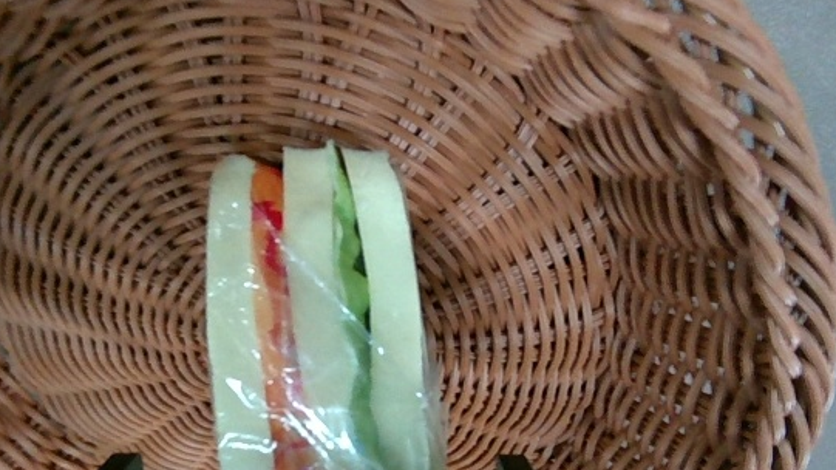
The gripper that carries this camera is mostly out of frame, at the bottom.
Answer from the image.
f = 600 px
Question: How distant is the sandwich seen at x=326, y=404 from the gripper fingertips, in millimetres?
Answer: roughly 37 mm

